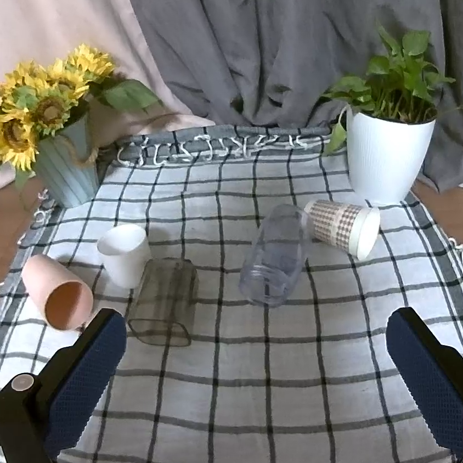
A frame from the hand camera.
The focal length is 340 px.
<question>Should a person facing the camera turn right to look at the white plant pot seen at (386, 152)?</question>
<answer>no</answer>
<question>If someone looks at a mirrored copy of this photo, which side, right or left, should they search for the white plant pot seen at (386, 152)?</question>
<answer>left</answer>
